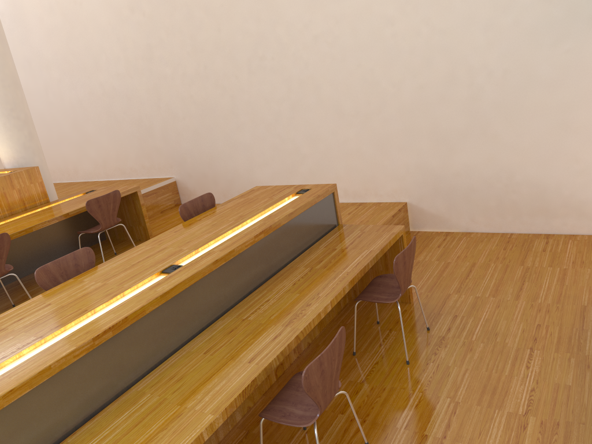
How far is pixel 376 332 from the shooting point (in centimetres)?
352

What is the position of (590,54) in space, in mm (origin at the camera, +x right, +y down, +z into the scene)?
(2291, -1306, 3988)

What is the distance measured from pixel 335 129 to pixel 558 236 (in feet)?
7.68

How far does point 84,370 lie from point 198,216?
1.72 metres

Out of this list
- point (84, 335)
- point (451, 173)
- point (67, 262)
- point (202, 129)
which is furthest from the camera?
point (202, 129)

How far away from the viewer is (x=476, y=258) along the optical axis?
14.3ft

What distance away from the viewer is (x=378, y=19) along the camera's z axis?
4724mm

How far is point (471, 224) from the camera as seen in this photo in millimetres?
4942

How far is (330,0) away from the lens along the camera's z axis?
490 centimetres

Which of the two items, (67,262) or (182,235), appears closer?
(67,262)

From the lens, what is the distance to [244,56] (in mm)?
5598

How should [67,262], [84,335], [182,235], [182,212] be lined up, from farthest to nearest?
[182,212] → [182,235] → [67,262] → [84,335]

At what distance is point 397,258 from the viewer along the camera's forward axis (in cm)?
295

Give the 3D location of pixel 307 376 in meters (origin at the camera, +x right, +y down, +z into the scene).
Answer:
(0.05, 0.61, 2.05)

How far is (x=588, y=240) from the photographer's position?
4.33m

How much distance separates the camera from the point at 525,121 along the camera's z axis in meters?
4.39

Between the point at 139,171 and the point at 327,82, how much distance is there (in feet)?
10.6

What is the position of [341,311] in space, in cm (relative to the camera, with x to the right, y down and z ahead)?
(35, 68, 389)

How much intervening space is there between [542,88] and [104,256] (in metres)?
4.34

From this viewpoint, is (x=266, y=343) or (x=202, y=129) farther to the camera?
(x=202, y=129)

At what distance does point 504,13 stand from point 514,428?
3269 mm

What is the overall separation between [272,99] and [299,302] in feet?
10.9
